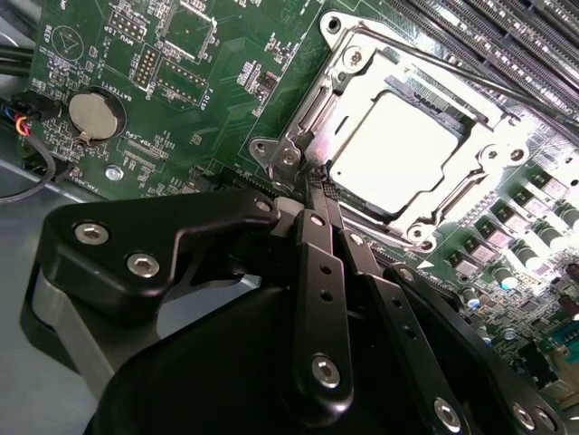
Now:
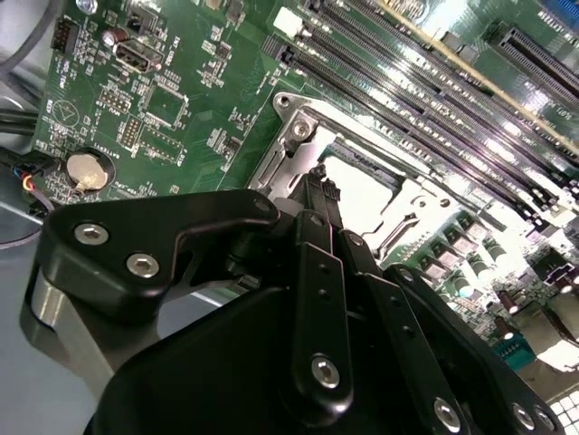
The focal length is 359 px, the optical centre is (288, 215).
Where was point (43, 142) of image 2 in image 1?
[41, 81]
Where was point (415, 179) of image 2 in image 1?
[486, 124]
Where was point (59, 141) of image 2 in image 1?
[59, 80]
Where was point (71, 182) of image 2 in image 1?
[74, 130]
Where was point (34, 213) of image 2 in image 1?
[31, 168]
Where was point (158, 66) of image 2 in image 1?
out of view
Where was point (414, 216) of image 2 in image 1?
[481, 170]
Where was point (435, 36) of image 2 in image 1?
out of view
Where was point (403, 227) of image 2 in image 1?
[466, 184]
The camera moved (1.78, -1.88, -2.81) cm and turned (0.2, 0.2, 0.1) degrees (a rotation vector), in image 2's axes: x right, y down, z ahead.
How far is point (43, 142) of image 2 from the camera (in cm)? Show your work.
Match in image 1: (41, 81)
Lens distortion: small
With the camera's turn undone = (41, 81) rotated by (-0.2, -0.2, -0.1) degrees = (39, 83)
Disparity in y = 83 − 142 = -59 px
Pixels from centre = 83 − 215 = -132 px
Depth = (focal length × move down − pixels from centre × move ahead) ÷ disparity = (359 × (-1.88) − (-132) × (-2.81)) ÷ (-59) = (-674.92 − 370.92) ÷ (-59) = -1045.84 ÷ (-59) = 17.7 cm
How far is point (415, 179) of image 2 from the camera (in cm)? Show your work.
Match in image 1: (486, 124)
Lens distortion: small
With the camera's turn undone = (486, 124) rotated by (-0.2, -0.2, -0.1) degrees = (484, 125)
Disparity in x = 484 − 415 = 69 px
Pixels from centre = 484 − 288 = 196 px
Depth = (focal length × move right − pixels from centre × move ahead) ÷ disparity = (359 × 1.78 − 196 × (-2.81)) ÷ 69 = (639.02 − (-550.76)) ÷ 69 = 1189.78 ÷ 69 = 17.2 cm
